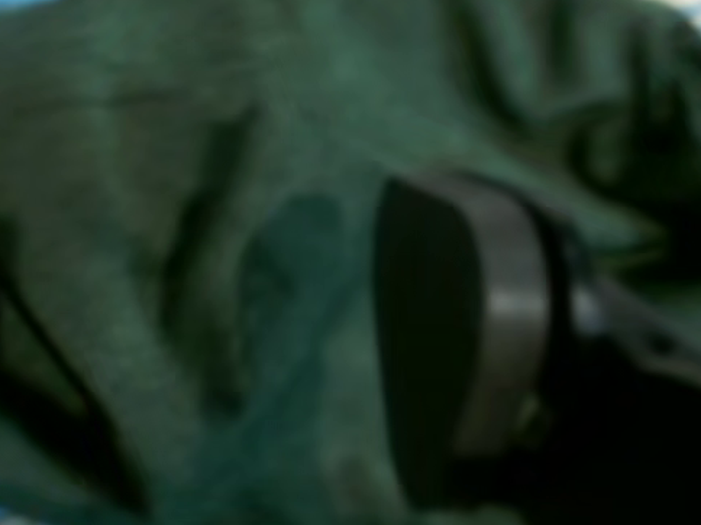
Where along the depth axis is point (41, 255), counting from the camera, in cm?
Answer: It's roughly 15.3 cm from the lens.
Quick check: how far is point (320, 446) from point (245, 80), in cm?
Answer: roughly 7.9 cm
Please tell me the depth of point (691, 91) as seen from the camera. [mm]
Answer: 204 mm or so.
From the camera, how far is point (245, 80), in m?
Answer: Approximately 0.160 m.
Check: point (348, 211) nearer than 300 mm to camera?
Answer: Yes
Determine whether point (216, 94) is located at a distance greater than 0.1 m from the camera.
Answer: Yes
